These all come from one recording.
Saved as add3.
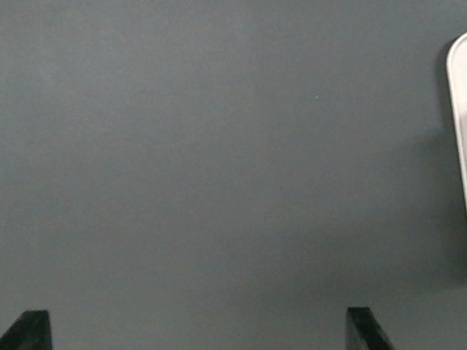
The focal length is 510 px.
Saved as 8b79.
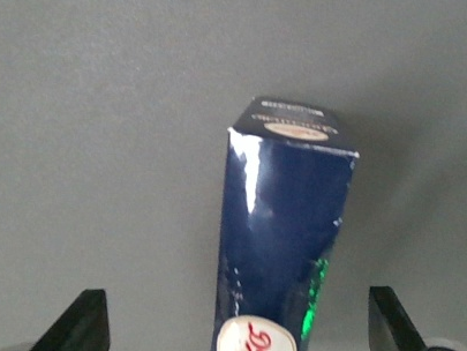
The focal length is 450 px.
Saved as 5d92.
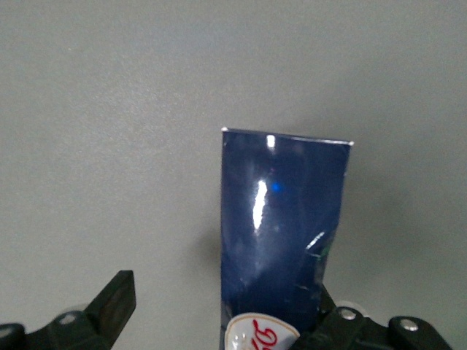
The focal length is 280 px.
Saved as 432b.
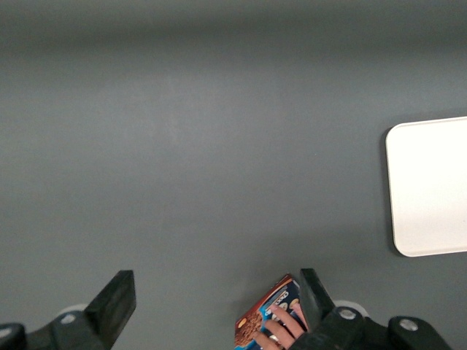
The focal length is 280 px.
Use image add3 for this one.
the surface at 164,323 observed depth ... 0.530m
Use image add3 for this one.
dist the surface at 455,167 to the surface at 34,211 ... 0.430m
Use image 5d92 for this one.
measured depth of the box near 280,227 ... 0.101m
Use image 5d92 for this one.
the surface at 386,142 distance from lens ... 0.187m
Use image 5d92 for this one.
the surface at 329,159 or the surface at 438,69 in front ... the surface at 329,159
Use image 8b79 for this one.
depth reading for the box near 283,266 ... 0.133m
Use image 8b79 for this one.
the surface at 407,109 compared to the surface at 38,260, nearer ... the surface at 407,109
